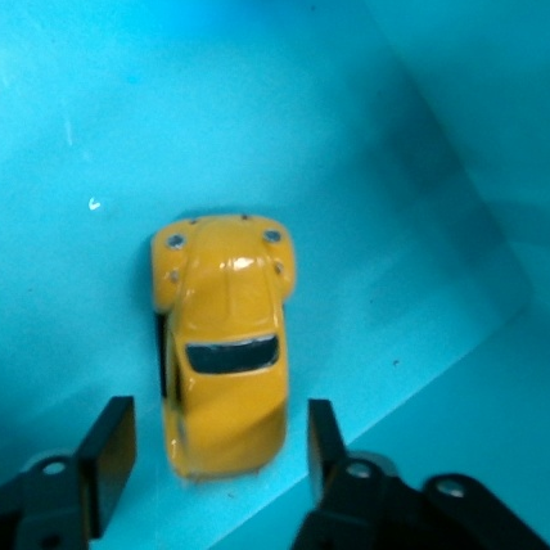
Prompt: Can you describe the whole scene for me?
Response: The view looks down on a glossy yellow toy car with rounded fenders and a dark windshield, resting on a blue surface. Two black gripper jaws with visible screws come in at the lower left and lower right, on either side of the car's near end. The blue surface has a few small specks and marks, and soft shadows fall across its right side.

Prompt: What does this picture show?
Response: A small yellow toy car sits on a bright blue surface, with the black jaws of a gripper reaching in from the bottom of the view.

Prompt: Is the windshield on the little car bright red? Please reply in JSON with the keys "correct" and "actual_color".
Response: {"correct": false, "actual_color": "black"}

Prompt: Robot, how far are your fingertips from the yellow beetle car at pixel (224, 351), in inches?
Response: Approximately 1.1 inches.

